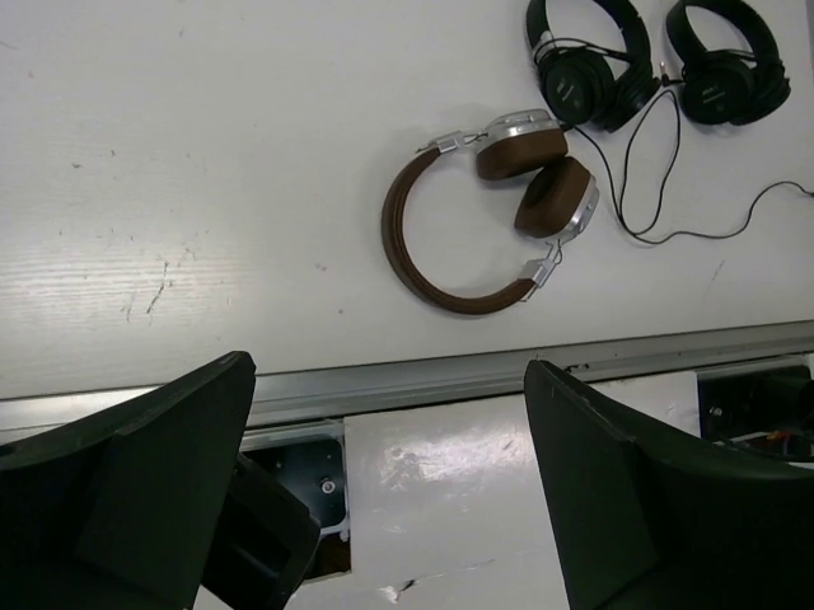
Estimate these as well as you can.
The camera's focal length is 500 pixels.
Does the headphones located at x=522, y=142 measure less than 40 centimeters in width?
yes

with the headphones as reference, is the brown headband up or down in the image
down

